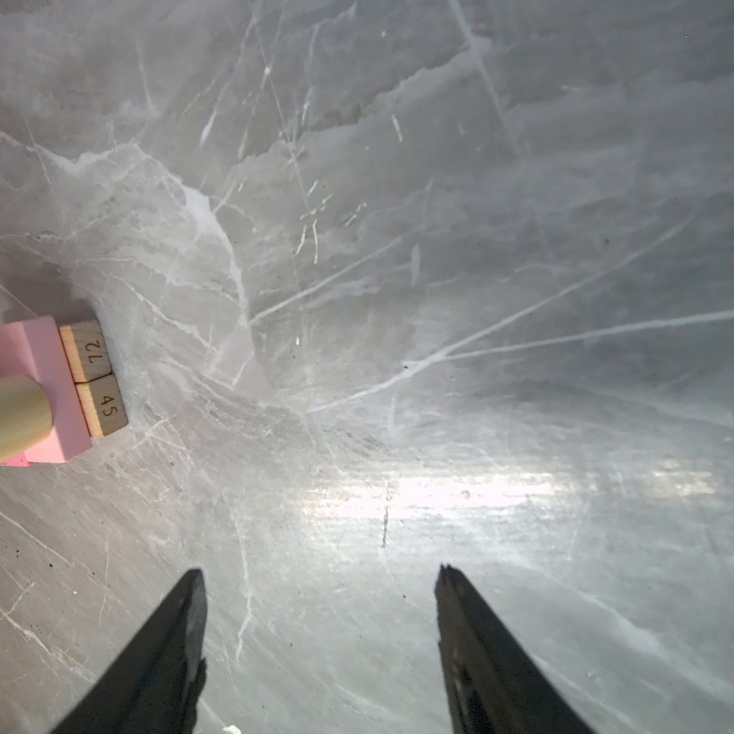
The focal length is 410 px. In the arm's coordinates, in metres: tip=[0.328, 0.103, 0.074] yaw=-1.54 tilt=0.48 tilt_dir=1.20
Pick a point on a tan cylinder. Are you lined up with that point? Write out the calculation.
Tan cylinder: pixel (3, 408)
Spot straight below the gripper: (391, 459)
Error right in the picture: about -0.142 m
Error up in the picture: about 0.010 m
Picture right, in the arm's axes = (cos(yaw), sin(yaw)) = (cos(-1.54), sin(-1.54)) = (0.031, -1.000)
Picture up, in the arm's axes = (-sin(yaw), cos(yaw)) = (1.000, 0.031)
Move = error right * picture right + error up * picture up = -0.142 * (0.031, -1.000) + 0.010 * (1.000, 0.031) = (0.006, 0.142) m
Goal = tip + move = (0.328, 0.103) + (0.006, 0.142) = (0.334, 0.245) m
Distance to move = sqrt(0.006^2 + 0.142^2) = 0.142 m
Lined up (within 0.02 m)? 0.142 >= 0.02, so no
